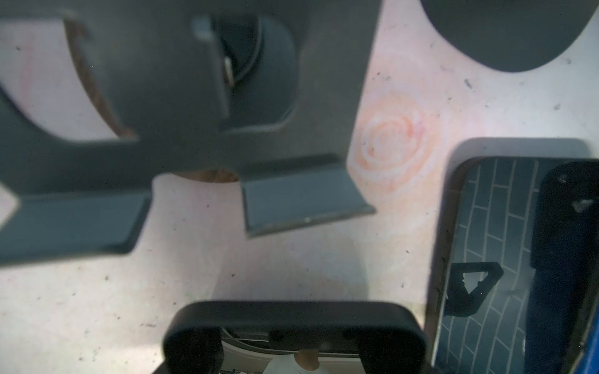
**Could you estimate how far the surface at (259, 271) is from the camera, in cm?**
9.4

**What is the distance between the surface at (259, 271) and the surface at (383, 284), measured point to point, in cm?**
5.9

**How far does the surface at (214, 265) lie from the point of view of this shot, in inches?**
3.6

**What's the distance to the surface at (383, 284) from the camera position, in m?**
0.100

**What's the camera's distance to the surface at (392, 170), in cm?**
9.1

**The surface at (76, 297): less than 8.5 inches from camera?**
yes

